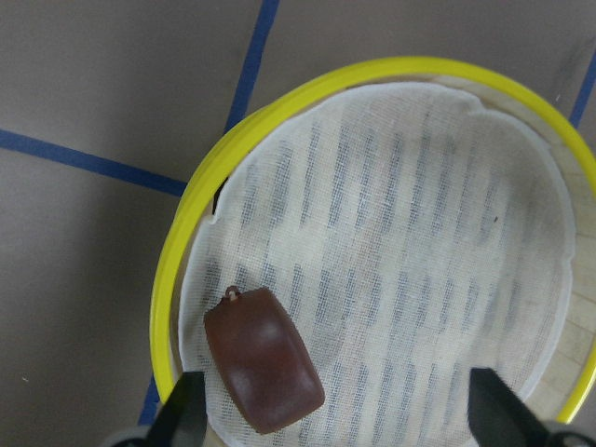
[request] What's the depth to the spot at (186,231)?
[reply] 16.2 centimetres
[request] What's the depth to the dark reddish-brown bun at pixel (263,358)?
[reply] 18.1 centimetres
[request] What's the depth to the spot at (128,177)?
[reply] 26.9 centimetres
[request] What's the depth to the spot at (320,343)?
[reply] 22.2 centimetres
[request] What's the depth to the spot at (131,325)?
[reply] 28.6 centimetres
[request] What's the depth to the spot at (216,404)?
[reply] 20.2 centimetres
